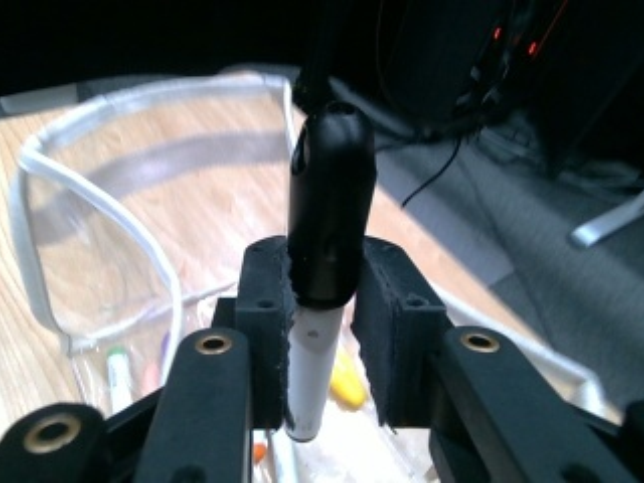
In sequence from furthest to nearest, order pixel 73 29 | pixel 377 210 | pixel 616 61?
1. pixel 616 61
2. pixel 73 29
3. pixel 377 210

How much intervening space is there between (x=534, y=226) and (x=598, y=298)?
31.4 cm

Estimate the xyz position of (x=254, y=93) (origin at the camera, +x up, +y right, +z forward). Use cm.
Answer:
(9.1, -4.2, 26.6)

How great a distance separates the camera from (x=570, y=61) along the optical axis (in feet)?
5.50

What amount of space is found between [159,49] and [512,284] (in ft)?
4.63

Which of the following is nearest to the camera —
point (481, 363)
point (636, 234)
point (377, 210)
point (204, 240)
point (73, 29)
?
point (481, 363)

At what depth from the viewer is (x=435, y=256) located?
0.49m

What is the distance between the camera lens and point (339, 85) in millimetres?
1808

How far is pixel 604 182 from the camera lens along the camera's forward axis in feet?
6.11

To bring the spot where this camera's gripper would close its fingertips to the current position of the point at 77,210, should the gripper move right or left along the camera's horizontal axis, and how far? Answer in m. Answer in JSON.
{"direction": "left", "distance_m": 0.129}

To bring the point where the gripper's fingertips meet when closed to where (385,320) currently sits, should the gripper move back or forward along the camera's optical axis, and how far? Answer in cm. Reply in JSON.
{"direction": "back", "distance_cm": 3.2}

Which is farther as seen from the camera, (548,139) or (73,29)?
(548,139)

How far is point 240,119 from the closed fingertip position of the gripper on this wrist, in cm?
19.5

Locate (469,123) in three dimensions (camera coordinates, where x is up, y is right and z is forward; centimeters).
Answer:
(47.9, 59.6, 183.2)

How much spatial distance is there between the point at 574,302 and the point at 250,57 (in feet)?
4.64

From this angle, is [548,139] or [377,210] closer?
[377,210]

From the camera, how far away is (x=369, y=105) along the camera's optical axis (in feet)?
5.89

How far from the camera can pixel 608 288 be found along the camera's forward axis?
1490 millimetres

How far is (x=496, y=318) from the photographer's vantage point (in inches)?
17.58

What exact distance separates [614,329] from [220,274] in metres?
1.40

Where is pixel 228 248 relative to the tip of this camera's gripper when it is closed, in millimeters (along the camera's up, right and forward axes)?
(0, -92, 316)

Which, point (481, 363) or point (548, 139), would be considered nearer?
point (481, 363)

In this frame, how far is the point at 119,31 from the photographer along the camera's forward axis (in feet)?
4.45

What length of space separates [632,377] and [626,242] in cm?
59.4

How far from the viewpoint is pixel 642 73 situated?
153.0 centimetres

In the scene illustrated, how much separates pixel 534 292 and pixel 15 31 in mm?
1760

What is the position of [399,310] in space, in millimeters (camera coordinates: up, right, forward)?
(-12, 13, 77)
